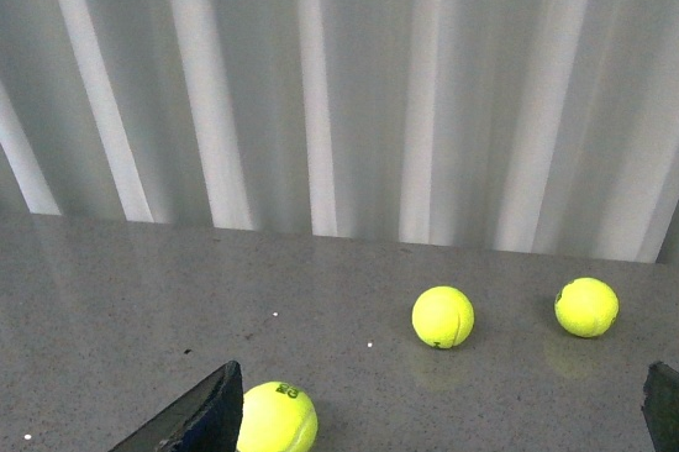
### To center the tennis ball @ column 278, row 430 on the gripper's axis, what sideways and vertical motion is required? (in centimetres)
9.7 cm to the left and 21.8 cm down.

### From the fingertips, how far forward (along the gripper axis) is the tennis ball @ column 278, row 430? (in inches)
Roughly 7.5 in.

